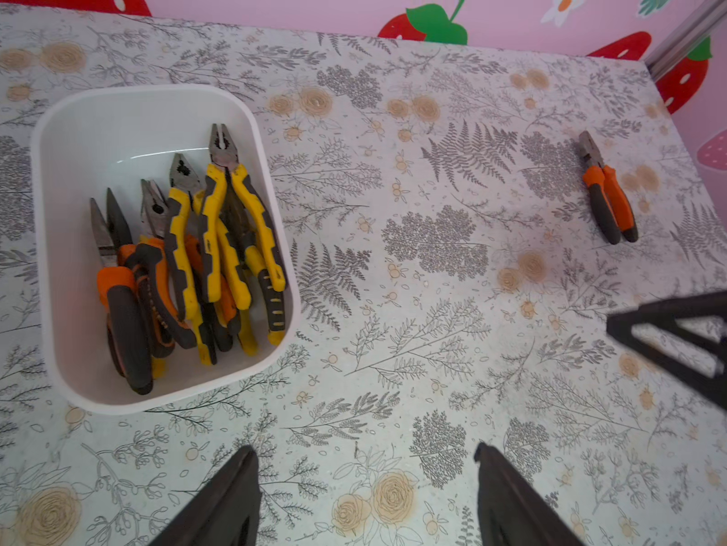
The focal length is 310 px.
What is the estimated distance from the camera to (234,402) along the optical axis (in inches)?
10.62

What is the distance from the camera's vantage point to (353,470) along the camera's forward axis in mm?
266

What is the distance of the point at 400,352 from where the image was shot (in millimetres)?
305

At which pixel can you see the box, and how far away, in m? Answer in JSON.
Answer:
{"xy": [140, 97], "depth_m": 0.273}

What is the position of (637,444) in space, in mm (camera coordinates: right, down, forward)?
(300, 175, 313)

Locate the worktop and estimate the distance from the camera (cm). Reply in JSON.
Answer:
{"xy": [423, 293], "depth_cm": 32.8}

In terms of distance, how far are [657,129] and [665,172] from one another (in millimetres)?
81

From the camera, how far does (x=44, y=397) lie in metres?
0.251

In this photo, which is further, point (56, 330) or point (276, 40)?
point (276, 40)

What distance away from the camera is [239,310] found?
0.269m

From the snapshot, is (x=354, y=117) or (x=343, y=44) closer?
(x=354, y=117)

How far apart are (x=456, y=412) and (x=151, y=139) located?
375mm

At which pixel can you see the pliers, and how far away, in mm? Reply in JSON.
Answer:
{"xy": [196, 265], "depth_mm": 255}

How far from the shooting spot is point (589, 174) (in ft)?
1.343

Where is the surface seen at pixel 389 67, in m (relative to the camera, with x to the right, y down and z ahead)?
(0.036, -0.262, 0.424)

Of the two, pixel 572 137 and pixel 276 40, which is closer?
pixel 276 40

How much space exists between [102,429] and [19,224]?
0.189 metres

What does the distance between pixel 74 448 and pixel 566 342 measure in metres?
0.471

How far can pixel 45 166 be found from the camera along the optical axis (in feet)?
0.789

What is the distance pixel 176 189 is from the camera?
0.283 meters
